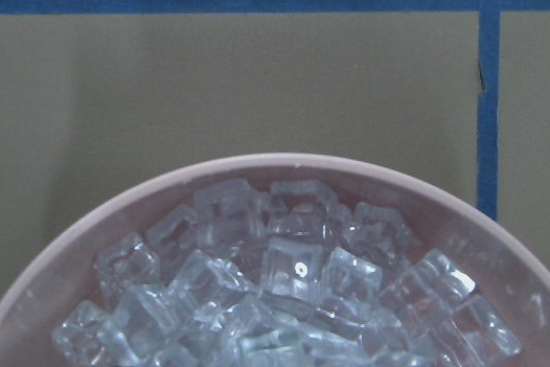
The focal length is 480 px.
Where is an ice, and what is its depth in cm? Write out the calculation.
Position in the image: (128, 262)
Edges: (99, 284), (153, 251)
Size in the image = √((153 - 99)² + (284 - 251)²) = 63 px
Physical size ≈ 2.4 cm
Distance from the camera = focal length × physical size / size in the image = 480 × 2.4 / 63 = 18.3 cm
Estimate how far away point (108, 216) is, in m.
0.141
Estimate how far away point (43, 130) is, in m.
0.237
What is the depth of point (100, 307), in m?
0.188
